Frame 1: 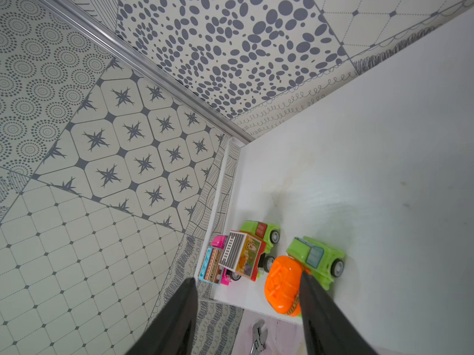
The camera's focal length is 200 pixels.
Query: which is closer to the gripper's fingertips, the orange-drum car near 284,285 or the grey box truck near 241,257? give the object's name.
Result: The orange-drum car.
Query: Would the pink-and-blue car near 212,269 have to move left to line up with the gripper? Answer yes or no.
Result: No.
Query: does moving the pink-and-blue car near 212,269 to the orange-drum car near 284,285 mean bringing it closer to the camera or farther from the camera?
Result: Closer.
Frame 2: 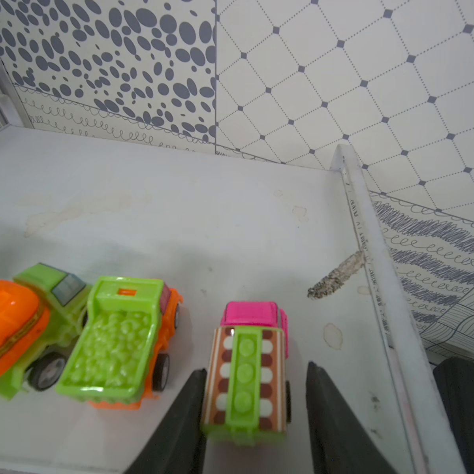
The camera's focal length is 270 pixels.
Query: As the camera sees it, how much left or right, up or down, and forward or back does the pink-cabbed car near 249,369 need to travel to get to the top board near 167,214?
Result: 5.7 cm to the left, 5.2 cm up and 9.2 cm forward.
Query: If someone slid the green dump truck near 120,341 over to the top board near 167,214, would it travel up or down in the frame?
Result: Up.
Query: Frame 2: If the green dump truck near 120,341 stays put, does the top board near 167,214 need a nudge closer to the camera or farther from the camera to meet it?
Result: Closer.
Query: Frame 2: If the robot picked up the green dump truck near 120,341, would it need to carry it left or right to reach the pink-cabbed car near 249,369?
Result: Right.
